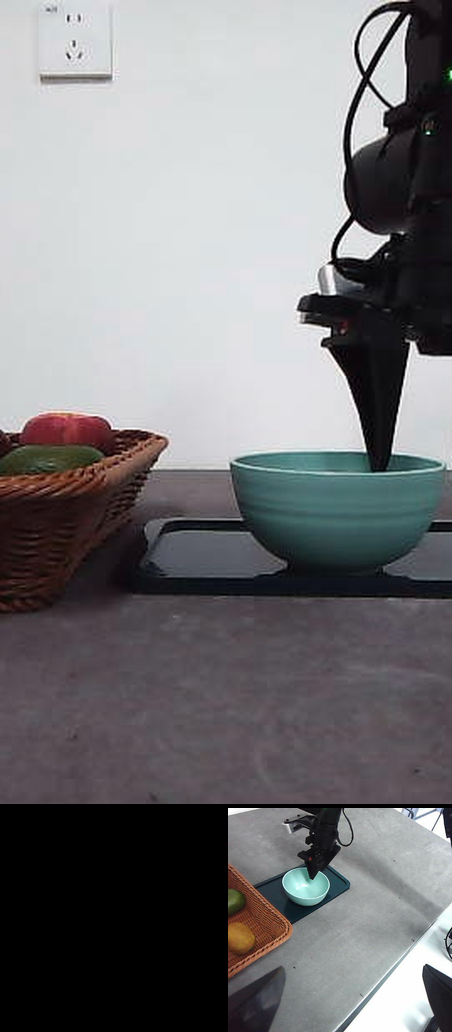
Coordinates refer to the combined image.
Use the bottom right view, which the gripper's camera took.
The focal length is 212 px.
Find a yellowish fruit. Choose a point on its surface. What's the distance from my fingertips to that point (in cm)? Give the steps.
Where the fingertips would meet: at (356, 971), depth ~ 12.3 cm
Yellowish fruit: at (238, 938), depth ~ 42.8 cm
Ahead = object depth - fingertip depth = 42.8 - 12.3 = 30.5 cm
Right of the fingertips ~ -23.3 cm
Down from the fingertips ~ 0.7 cm
Distance = sqrt(ahead**2 + right**2 + down**2) = sqrt(30.5**2 + (-23.3)**2 + 0.7**2) = 38.4 cm
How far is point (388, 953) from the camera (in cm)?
54.5
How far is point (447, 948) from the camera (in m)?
0.589
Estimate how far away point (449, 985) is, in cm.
9.6
